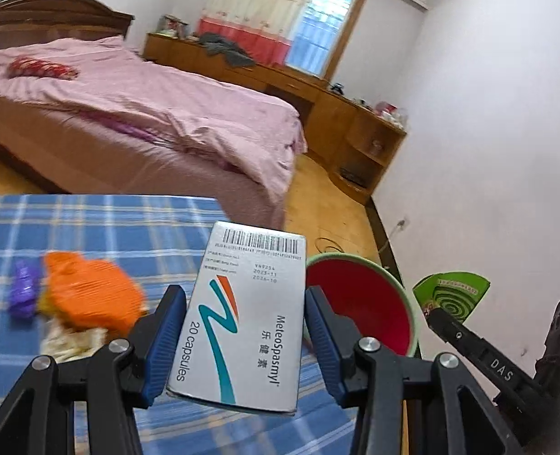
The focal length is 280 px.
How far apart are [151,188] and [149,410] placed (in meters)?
0.832

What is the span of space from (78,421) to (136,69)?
2149 mm

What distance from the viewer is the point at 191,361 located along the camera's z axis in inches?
3.63

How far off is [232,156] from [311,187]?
1.631 metres

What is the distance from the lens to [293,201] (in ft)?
6.723

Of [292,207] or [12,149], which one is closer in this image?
[12,149]

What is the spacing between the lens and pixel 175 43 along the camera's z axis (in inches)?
106.30

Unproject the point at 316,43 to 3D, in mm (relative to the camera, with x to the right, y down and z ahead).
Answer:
(538, -2342, 3032)

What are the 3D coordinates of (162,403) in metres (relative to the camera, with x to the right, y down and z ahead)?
(-0.104, 0.166, 0.207)

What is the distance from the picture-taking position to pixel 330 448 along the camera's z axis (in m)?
0.227

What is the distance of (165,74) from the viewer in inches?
68.40

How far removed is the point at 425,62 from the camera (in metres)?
2.184

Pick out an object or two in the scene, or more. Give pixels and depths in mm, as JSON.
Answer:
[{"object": "silver medicine box", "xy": [246, 319], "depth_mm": 108}, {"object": "pink-covered bed", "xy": [142, 119], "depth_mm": 865}, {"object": "purple scrap", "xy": [23, 288], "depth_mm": 194}, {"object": "orange crumpled wrapper", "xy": [92, 291], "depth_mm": 215}]

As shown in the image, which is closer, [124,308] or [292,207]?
[124,308]

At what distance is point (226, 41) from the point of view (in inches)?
109.20

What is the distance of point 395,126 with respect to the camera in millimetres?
2268

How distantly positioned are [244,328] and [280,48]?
139.24 inches

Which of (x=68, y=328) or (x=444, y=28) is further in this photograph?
(x=444, y=28)
